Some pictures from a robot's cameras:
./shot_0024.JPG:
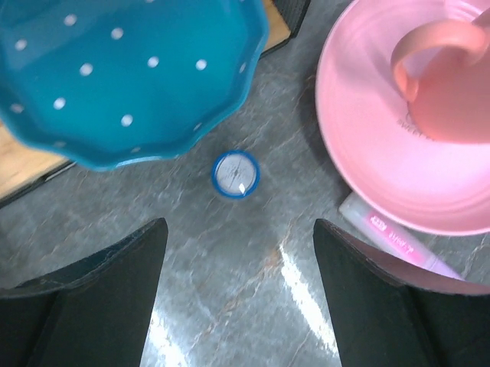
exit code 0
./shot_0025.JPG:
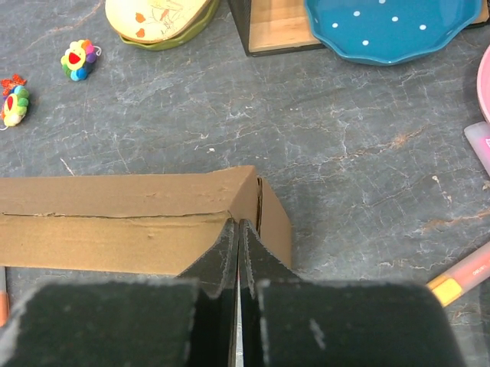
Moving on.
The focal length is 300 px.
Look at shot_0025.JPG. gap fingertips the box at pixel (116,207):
9 cm
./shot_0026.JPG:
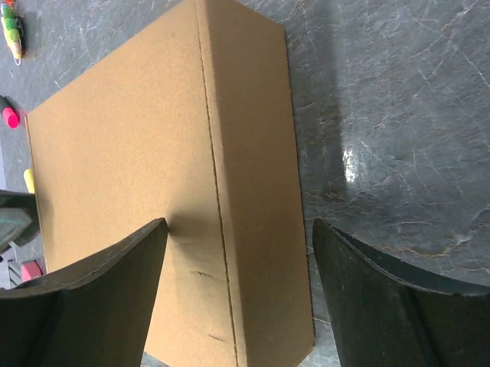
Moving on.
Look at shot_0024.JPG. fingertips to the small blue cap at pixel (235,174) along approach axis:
3 cm
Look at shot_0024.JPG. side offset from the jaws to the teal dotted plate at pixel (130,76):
left 8 cm
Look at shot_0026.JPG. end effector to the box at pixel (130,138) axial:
4 cm
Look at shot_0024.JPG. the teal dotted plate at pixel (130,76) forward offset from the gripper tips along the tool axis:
11 cm
